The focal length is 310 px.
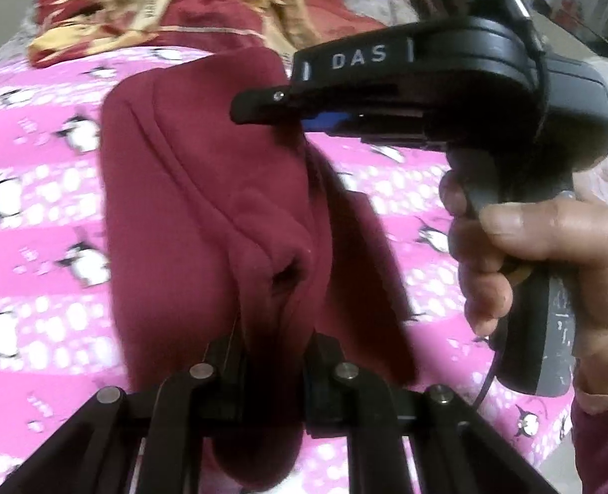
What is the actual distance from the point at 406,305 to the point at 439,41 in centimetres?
26.6

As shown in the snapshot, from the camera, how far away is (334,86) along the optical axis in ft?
0.29

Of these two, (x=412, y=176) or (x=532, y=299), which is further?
(x=412, y=176)

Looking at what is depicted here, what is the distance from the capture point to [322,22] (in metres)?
0.72

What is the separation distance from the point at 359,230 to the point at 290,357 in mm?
247

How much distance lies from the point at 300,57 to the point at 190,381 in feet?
0.36

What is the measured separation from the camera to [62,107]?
226 millimetres

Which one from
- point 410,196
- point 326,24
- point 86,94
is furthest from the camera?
point 326,24

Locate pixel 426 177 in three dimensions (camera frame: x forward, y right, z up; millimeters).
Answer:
(399, 175, 96)

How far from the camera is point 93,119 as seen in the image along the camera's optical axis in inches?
9.43

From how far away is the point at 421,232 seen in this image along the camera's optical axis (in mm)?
366

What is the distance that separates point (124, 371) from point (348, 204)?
27.7cm

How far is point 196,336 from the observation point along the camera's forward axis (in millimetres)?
134

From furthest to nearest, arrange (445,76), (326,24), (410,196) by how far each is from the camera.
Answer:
(326,24), (410,196), (445,76)

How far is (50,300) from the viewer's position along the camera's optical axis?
189mm

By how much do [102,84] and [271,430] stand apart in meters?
0.39

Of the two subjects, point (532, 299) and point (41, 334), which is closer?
point (532, 299)

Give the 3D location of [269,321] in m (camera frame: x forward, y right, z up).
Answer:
(0.098, -0.011, -0.025)

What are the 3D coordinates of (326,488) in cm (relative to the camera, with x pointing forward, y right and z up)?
(18.1, 2.3, -18.5)

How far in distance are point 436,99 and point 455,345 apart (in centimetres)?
28.4

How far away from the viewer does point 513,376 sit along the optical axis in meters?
0.10

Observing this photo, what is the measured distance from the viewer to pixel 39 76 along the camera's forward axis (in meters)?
0.24
